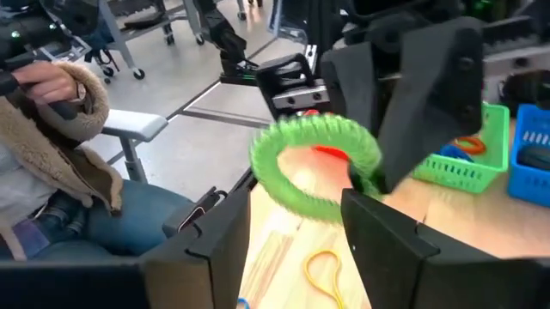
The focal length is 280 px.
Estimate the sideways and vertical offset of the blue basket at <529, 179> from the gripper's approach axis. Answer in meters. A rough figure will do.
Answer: 0.28 m right and 0.09 m down
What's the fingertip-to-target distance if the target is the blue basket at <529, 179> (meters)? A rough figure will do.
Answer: roughly 0.35 m
